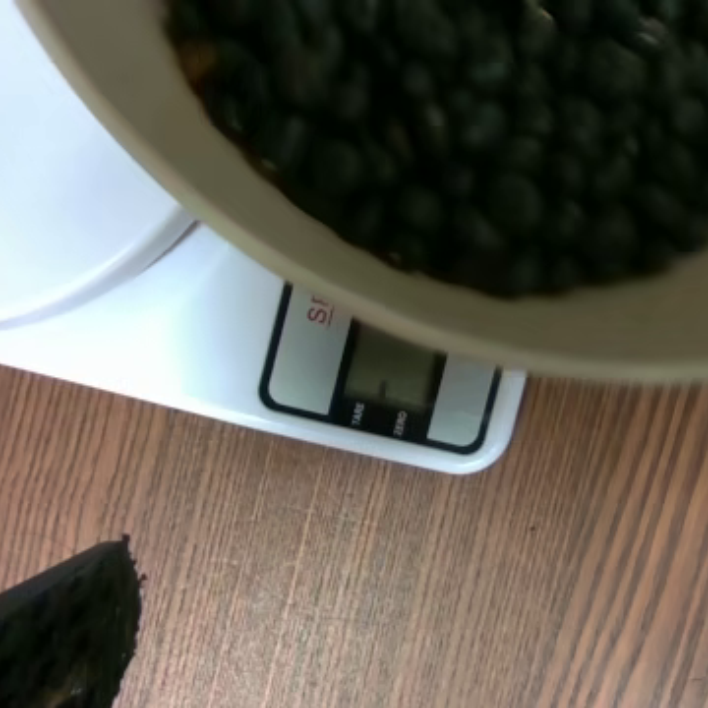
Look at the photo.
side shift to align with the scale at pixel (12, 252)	Left: 9.4 centimeters.
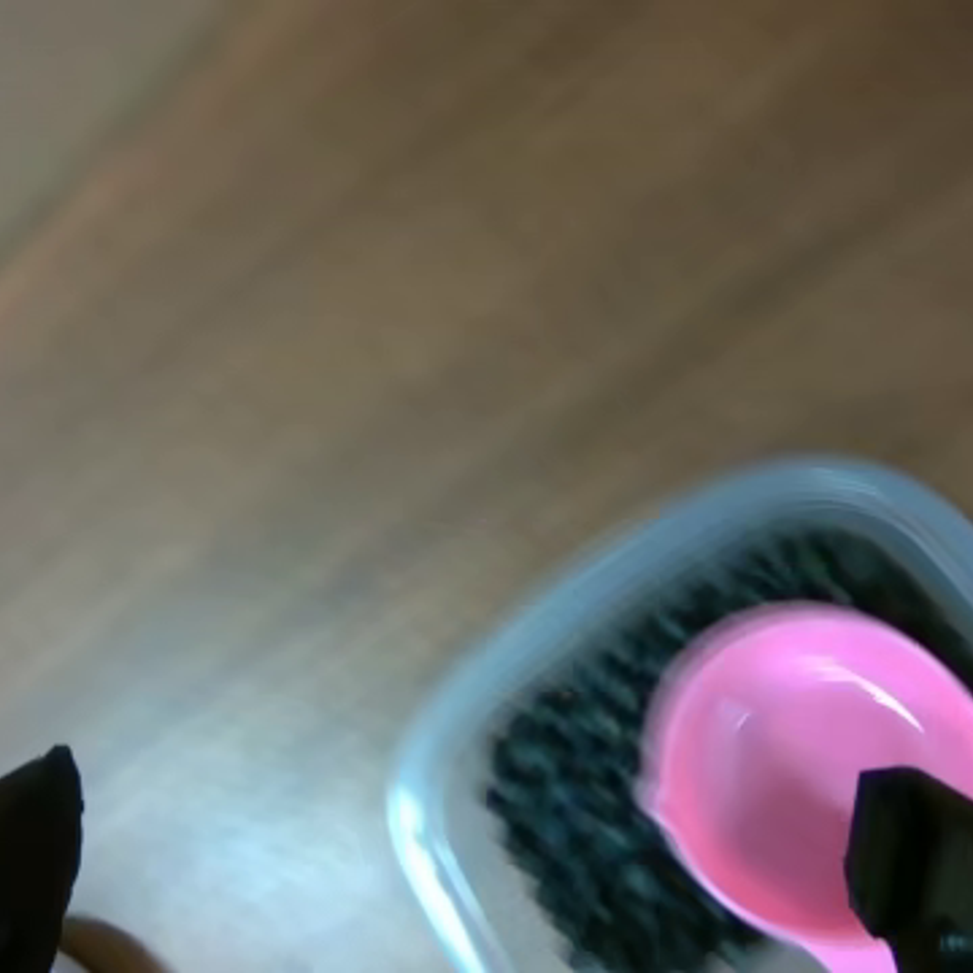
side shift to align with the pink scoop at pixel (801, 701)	Right: 8.1 centimeters.
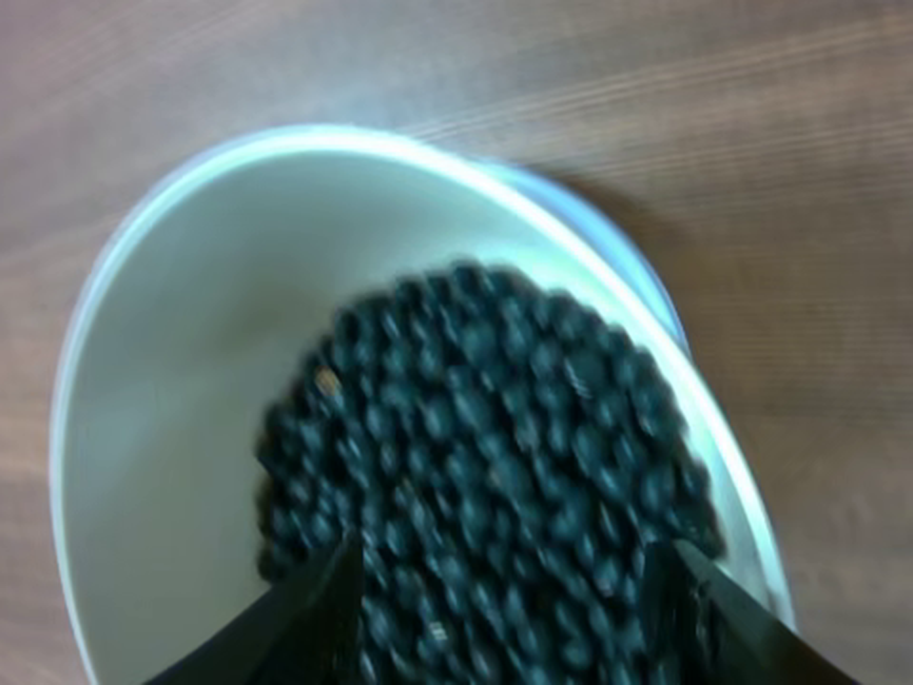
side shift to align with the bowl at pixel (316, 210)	Left: 5.0 centimeters.
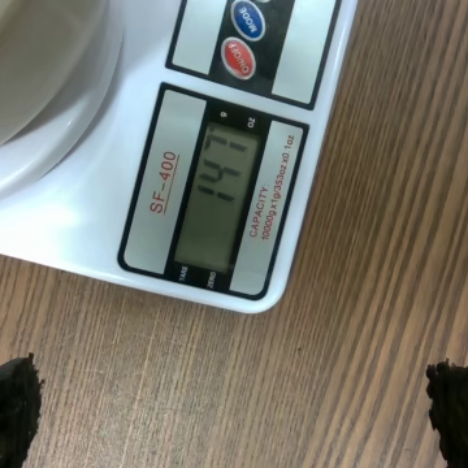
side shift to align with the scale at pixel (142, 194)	Left: 3.6 centimeters.
